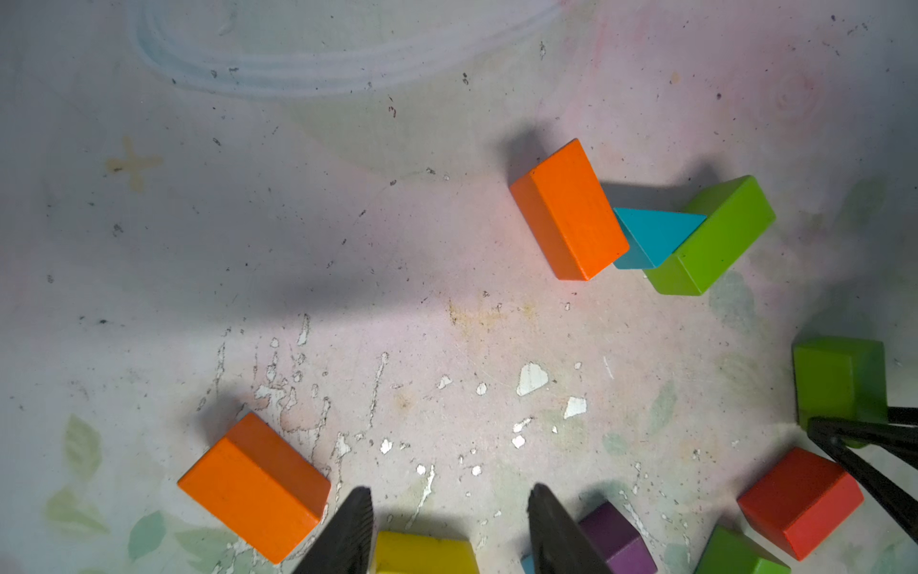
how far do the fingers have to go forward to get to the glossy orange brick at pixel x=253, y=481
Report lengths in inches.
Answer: 1.4 in
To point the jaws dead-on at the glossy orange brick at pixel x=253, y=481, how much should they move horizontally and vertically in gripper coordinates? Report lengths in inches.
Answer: left: 3.6 in, down: 1.9 in
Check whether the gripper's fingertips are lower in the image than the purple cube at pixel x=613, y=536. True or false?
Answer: false
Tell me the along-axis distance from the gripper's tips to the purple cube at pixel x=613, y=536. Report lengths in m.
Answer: 0.049 m
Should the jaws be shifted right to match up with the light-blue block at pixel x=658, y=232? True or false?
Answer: true
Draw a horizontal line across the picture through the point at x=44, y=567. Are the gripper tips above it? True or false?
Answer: true
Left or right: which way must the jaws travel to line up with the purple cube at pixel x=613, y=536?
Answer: right
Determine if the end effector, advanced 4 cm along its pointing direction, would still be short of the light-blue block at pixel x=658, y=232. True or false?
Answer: true
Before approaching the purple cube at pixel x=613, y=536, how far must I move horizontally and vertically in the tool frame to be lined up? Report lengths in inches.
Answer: right: 3.8 in, down: 4.6 in
